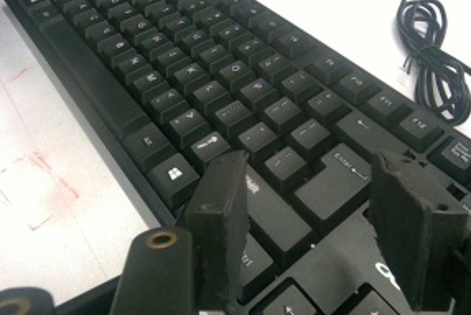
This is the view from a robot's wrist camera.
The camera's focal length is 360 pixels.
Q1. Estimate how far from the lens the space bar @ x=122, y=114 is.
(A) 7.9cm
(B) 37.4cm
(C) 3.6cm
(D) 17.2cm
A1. (D)

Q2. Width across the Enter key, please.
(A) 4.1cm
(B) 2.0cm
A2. (B)

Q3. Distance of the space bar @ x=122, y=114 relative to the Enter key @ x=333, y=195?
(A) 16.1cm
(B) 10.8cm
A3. (B)

